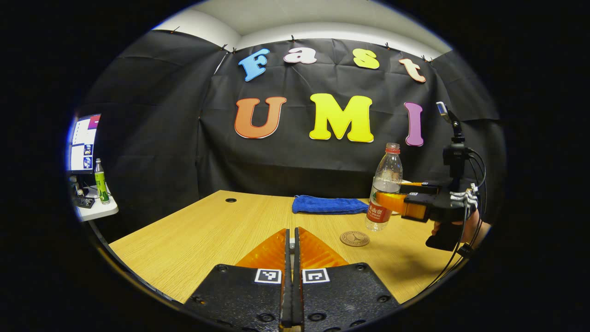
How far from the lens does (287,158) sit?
740mm

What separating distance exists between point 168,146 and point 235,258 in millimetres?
734

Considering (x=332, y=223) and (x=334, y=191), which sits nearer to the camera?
(x=332, y=223)

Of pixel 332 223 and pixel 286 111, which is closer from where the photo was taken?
pixel 332 223

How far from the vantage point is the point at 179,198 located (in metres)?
0.648

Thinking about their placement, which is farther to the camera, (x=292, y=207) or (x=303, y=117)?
(x=303, y=117)

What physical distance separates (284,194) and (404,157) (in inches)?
27.65

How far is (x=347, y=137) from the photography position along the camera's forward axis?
690 millimetres

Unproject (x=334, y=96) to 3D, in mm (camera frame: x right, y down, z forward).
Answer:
(227, -454, 691)

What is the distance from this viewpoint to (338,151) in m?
0.702

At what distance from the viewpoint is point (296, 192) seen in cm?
75.9

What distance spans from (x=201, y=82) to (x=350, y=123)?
0.997 meters

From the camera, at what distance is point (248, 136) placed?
0.767 m

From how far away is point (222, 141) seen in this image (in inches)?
30.48

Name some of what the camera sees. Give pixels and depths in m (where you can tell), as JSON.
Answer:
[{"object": "coaster", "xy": [354, 238], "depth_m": 0.345}, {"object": "upright water bottle", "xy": [383, 188]}]

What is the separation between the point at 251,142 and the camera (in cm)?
76.6

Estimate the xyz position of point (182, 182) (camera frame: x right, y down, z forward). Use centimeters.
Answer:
(-64.0, 8.9, 67.8)

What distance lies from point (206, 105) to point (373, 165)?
1.089 metres
